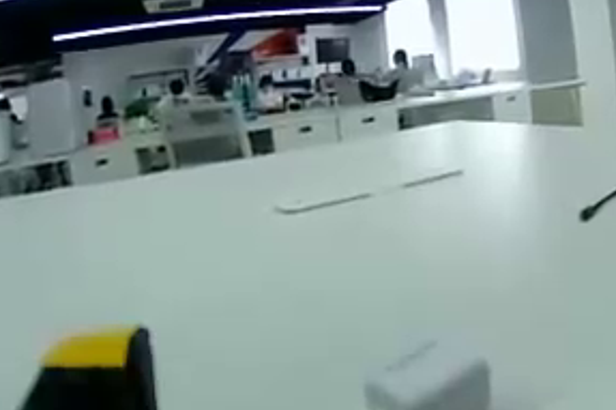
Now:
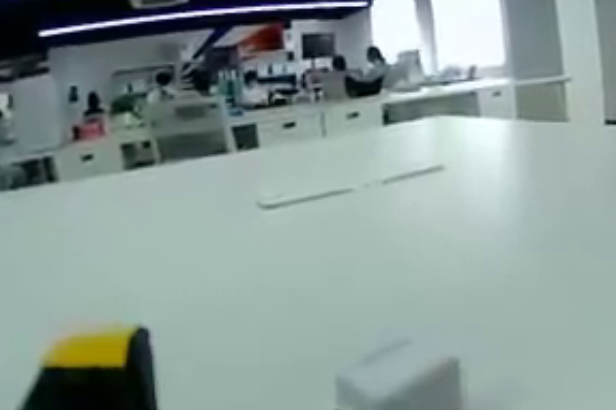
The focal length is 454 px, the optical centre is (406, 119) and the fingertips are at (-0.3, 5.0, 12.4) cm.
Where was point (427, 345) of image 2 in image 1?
[453, 347]
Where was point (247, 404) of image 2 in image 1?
[272, 409]
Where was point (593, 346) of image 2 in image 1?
[614, 349]
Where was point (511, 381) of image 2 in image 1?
[537, 383]
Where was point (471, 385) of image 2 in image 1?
[496, 387]
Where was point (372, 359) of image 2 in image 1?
[402, 364]
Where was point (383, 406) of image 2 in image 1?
out of view
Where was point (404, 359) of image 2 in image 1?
[433, 363]
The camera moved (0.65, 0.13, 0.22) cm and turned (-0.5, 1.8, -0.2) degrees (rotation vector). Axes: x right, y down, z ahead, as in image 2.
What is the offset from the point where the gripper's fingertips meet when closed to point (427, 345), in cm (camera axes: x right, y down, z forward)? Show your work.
In image 1: (453, 347)
Lens distortion: too large to triangulate
Depth: about 18.3 cm
Right of the camera: about 0.9 cm
Down from the camera: about 10.0 cm
From the fingertips = (right, down, depth) - fingertips = (0.9, 10.0, 18.3) - (-0.3, 5.0, 12.4) = (1.2, 5.0, 5.9) cm
Would the fingertips close on that exact spot? no
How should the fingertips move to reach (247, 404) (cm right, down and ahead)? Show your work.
In image 1: (272, 409)
Lens distortion: too large to triangulate
Depth: about 19.3 cm
Right of the camera: about -8.3 cm
Down from the camera: about 15.0 cm
From the fingertips = (right, down, depth) - fingertips = (-8.3, 15.0, 19.3) - (-0.3, 5.0, 12.4) = (-8.0, 10.0, 6.9) cm
Would the fingertips close on that exact spot? no
